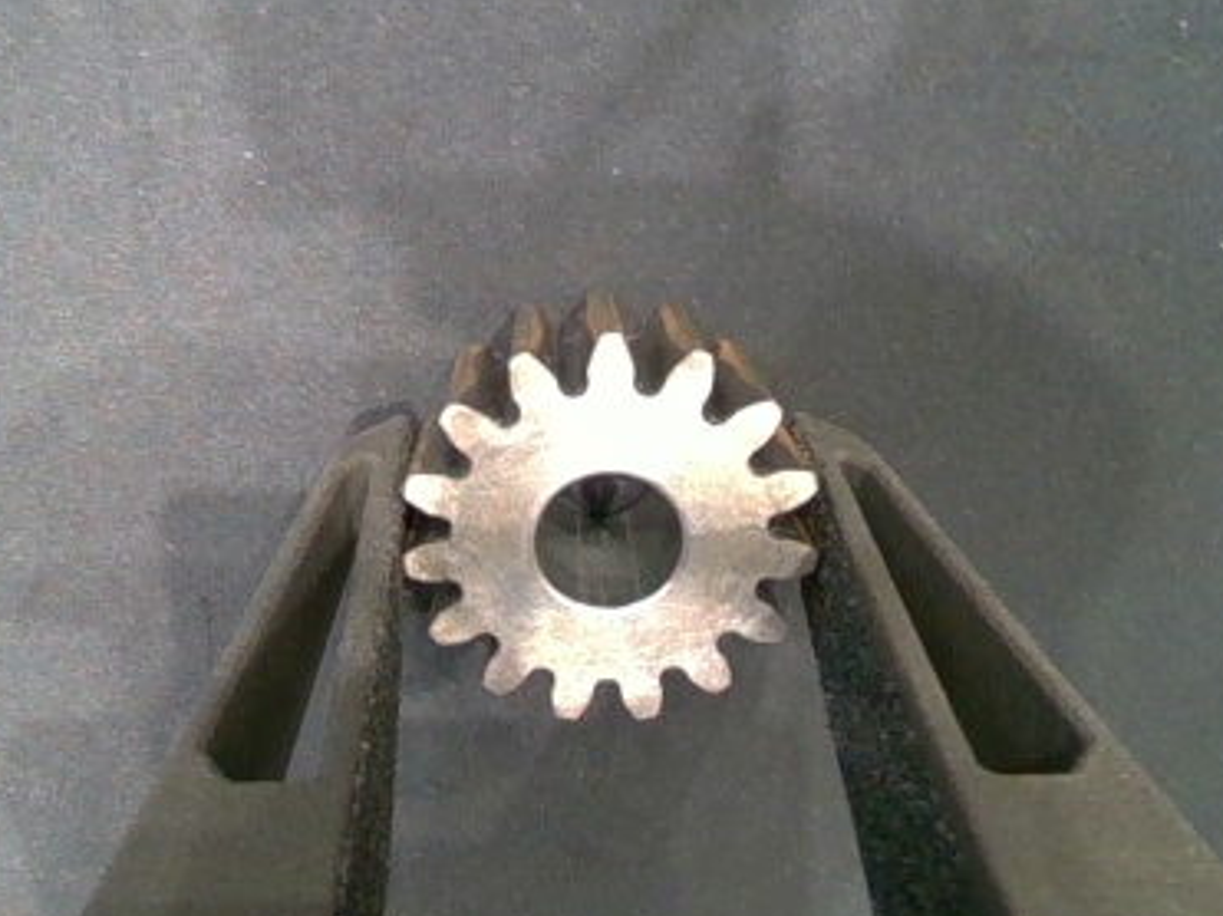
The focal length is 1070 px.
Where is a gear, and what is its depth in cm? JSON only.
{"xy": [608, 433], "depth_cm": 10.1}
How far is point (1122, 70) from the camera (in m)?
0.112
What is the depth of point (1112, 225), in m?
0.118
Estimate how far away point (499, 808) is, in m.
0.152
